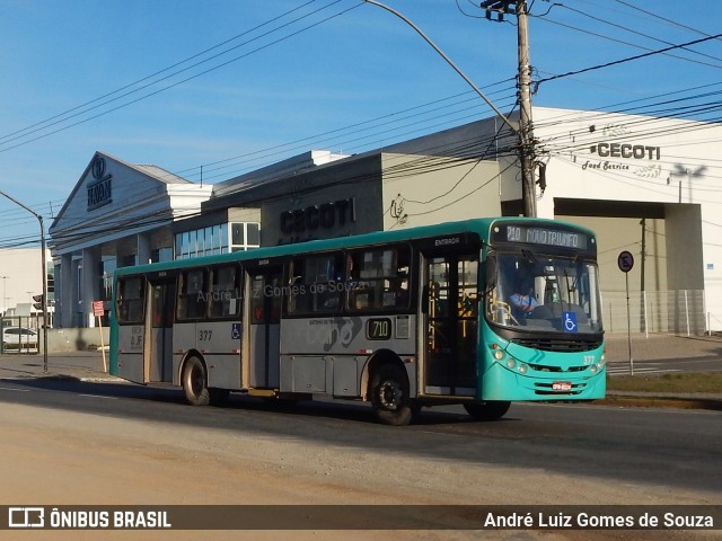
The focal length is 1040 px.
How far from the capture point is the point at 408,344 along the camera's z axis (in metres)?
16.6

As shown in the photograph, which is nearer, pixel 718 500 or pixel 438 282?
pixel 718 500

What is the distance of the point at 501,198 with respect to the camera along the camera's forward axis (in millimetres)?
44531

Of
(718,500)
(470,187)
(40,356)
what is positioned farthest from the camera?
(40,356)

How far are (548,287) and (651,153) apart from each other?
111ft

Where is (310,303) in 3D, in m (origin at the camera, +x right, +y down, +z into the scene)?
(-0.92, 0.61, 18.89)

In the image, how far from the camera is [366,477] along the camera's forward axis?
11.5 metres

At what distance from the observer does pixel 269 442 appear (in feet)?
49.3

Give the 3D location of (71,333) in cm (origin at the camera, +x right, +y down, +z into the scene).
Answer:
(-1822, 394, 6519)

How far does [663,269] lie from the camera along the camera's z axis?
5150cm

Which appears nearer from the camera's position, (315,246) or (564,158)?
(315,246)

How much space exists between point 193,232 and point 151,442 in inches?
1667

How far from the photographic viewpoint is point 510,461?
12562 mm

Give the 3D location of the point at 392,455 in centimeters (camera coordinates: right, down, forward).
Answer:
(40, 238, 1327)

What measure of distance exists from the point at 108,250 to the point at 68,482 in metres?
66.3

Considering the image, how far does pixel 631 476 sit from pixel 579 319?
5.16m

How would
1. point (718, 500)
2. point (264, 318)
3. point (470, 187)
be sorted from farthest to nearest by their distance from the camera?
point (470, 187), point (264, 318), point (718, 500)

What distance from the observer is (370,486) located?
1080 cm

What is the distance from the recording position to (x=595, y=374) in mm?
16312

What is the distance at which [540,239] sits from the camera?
16188 millimetres

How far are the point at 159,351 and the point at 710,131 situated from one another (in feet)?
114

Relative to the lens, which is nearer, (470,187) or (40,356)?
(470,187)

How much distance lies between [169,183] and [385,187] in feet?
72.4
